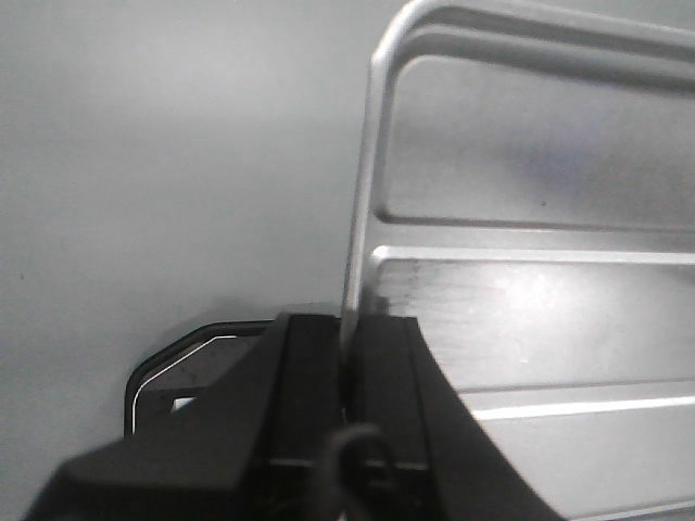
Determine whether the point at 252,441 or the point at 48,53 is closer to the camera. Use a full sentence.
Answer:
Checking the point at 252,441 against the point at 48,53, the one with less depth is the point at 252,441.
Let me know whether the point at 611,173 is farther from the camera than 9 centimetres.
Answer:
yep
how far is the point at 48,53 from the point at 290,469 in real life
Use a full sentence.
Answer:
Going straight from the point at 290,469 to the point at 48,53 covers 104.3 centimetres.
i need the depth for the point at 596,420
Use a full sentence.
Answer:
Relative to the camera, the point at 596,420 sits at a depth of 19.0 centimetres.
